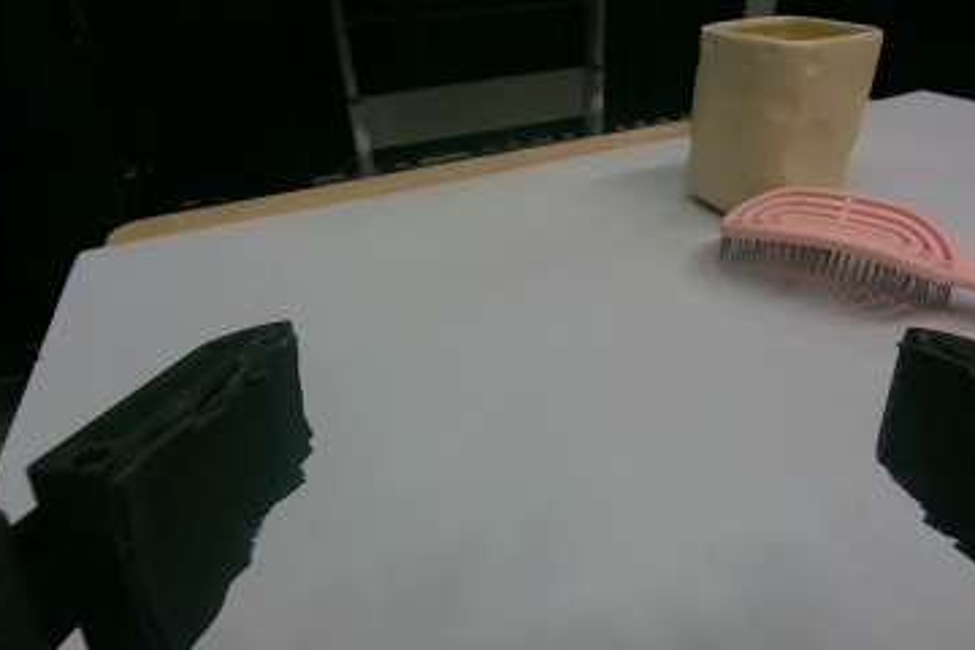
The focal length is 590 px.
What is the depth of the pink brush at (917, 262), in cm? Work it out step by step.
Real span ≈ 4.8 cm
Opposite edges: (906, 308), (928, 221)
Span in pixels = √((928 - 906)² + (308 - 221)²) = 90 px
Distance = focal length · real span / span in pixels = 590 · 4.8 / 90 = 31.5 cm
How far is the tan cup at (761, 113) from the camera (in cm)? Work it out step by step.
Real span ≈ 9.8 cm
Opposite edges: (695, 105), (859, 125)
Span in pixels = √((859 - 695)² + (125 - 105)²) = 165 px
Distance = focal length · real span / span in pixels = 590 · 9.8 / 165 = 35.0 cm
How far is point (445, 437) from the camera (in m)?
0.235
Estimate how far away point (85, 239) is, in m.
1.116
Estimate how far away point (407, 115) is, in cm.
170.4
